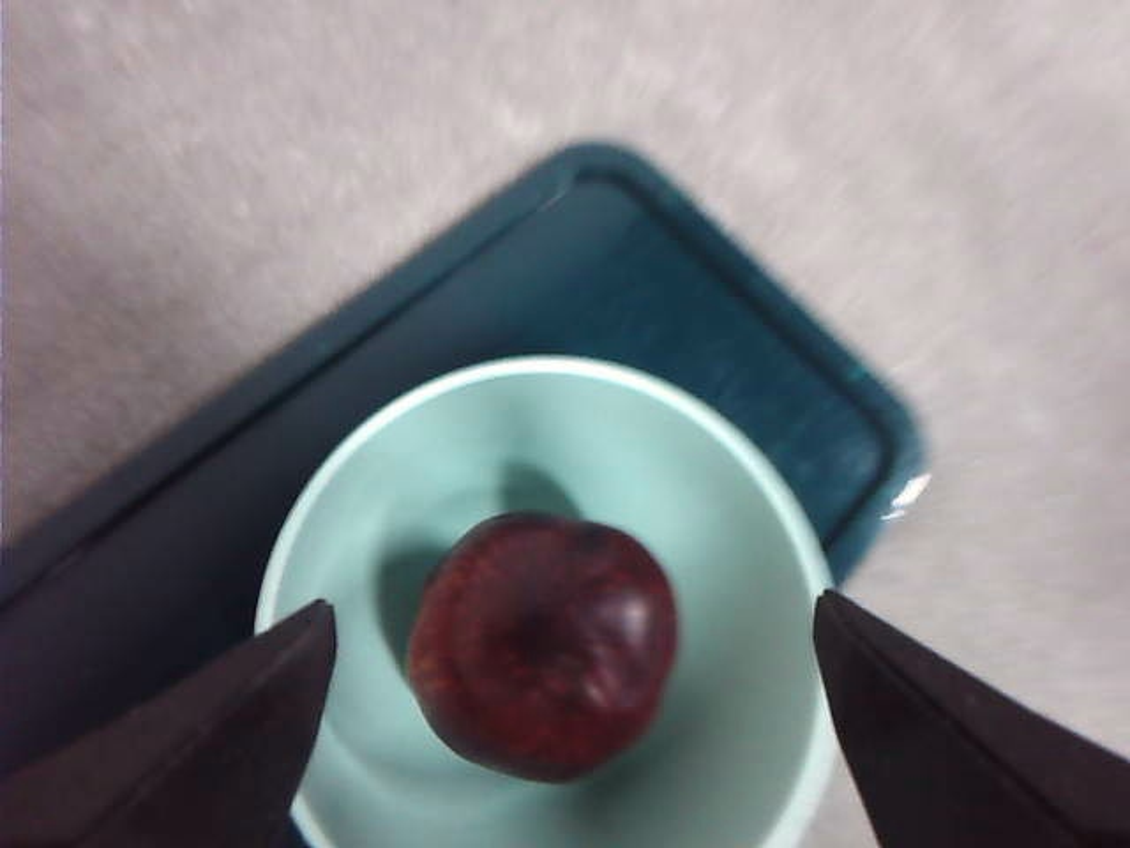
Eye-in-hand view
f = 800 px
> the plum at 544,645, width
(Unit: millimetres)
62 mm
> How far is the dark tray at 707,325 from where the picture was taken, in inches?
10.8 in
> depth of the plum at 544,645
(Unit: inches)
6.9 in
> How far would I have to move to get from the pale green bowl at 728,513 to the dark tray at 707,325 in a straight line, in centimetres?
8.7 cm
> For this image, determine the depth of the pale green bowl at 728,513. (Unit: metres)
0.208 m
